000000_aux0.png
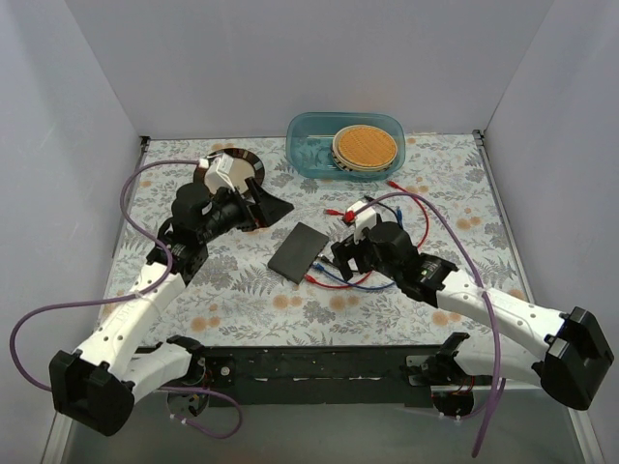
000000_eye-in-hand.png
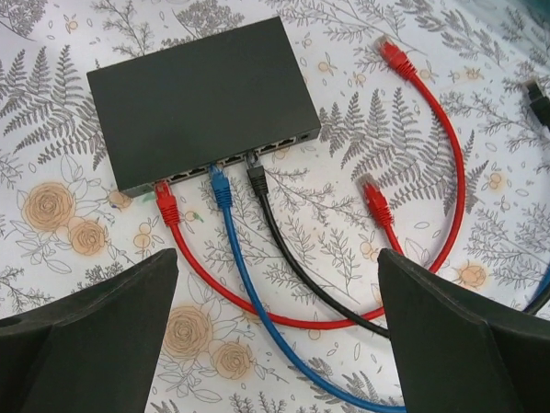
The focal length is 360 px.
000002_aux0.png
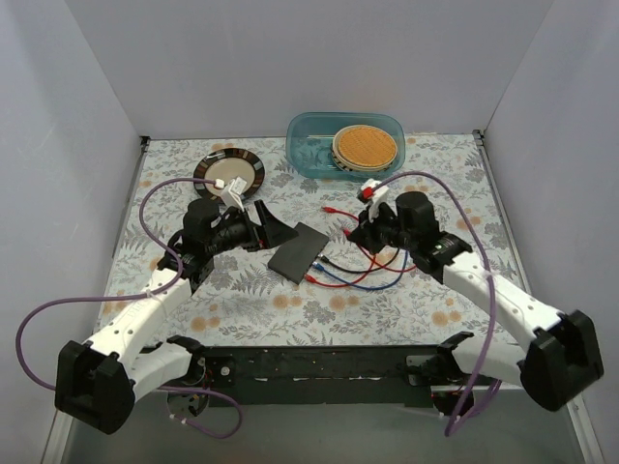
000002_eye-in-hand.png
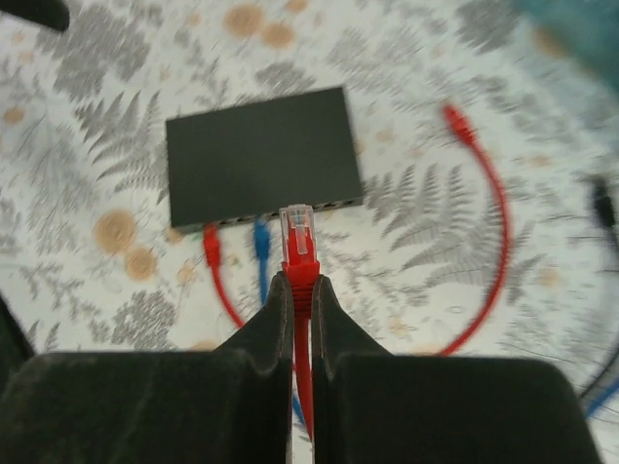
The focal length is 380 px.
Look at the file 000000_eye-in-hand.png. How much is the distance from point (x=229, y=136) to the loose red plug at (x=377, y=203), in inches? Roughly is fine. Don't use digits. Five inches.
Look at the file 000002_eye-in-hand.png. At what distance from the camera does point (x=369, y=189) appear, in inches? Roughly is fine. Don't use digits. Thirteen inches.
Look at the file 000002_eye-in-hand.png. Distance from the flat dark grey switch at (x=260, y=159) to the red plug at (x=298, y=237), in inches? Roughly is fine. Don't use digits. Seven inches.
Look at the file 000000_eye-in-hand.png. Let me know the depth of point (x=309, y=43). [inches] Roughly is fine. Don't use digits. Twelve inches.
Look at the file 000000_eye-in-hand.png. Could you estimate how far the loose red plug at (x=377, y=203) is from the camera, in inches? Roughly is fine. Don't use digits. Eleven inches.
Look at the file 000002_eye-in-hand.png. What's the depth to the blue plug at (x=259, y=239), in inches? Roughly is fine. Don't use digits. Twelve inches.
